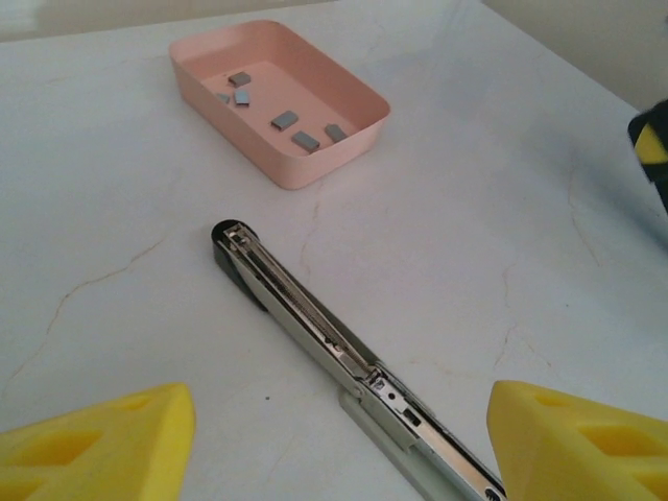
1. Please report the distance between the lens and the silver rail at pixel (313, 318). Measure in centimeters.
Estimated at 25.4 centimeters.
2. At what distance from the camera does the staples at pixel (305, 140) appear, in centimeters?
Somewhere near 37.8 centimeters.
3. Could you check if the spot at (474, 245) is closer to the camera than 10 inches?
No.
